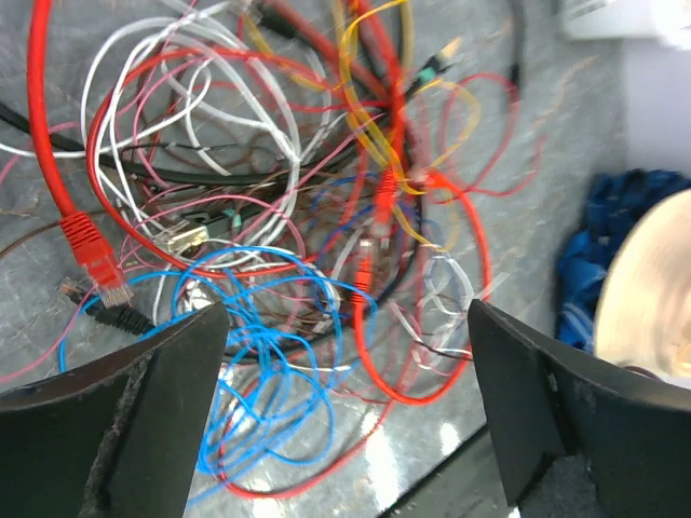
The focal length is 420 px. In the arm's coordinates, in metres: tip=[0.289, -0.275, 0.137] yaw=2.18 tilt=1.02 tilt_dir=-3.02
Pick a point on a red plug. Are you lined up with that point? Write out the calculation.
Red plug: pixel (92, 250)
Spot straight below the gripper: (233, 290)
Error right in the image: about -0.068 m
Error up in the image: about 0.023 m
Image right, in the arm's axes = (cos(yaw), sin(yaw)) = (cos(2.18), sin(2.18)) = (-0.572, 0.820)
Image up, in the arm's axes = (-sin(yaw), cos(yaw)) = (-0.820, -0.572)
Move = error right * image right + error up * image up = -0.068 * (-0.572, 0.820) + 0.023 * (-0.820, -0.572) = (0.020, -0.069) m
Goal = tip + move = (0.289, -0.275) + (0.020, -0.069) = (0.309, -0.344) m
Length of the move = sqrt(0.020^2 + (-0.069)^2) = 0.072 m
Lined up (within 0.02 m)? 0.072 >= 0.02, so no
